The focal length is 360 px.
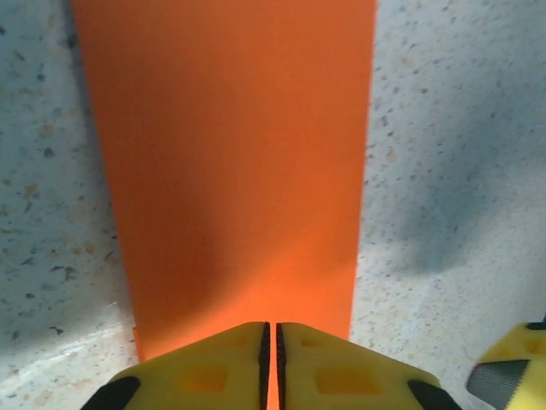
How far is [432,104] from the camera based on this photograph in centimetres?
16.3

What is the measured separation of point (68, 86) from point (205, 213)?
46mm

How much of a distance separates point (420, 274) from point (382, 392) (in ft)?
0.534

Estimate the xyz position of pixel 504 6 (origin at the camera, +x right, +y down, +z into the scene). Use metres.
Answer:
(0.112, -0.097, 0.176)

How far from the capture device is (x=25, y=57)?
0.068 metres

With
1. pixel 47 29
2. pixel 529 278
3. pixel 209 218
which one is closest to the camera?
pixel 47 29

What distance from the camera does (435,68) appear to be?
0.155 metres

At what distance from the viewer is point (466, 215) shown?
0.739ft

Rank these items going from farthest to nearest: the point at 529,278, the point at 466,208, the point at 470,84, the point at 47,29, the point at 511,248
the point at 529,278, the point at 511,248, the point at 466,208, the point at 470,84, the point at 47,29

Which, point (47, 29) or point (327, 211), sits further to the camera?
point (327, 211)

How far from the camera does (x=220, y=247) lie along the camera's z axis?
11.0cm

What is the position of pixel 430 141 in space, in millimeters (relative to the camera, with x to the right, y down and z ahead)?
(74, -30, 171)

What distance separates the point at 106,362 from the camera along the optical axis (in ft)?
0.323

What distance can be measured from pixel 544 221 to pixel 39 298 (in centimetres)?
41.7

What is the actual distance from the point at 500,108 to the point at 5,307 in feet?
0.804

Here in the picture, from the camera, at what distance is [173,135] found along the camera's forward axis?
0.091 metres

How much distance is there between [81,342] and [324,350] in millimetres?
63

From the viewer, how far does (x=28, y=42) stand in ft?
0.221

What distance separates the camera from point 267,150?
0.365ft

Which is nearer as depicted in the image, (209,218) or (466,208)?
(209,218)

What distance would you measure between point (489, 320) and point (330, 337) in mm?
326

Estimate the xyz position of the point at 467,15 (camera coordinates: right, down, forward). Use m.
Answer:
(0.085, -0.083, 0.159)
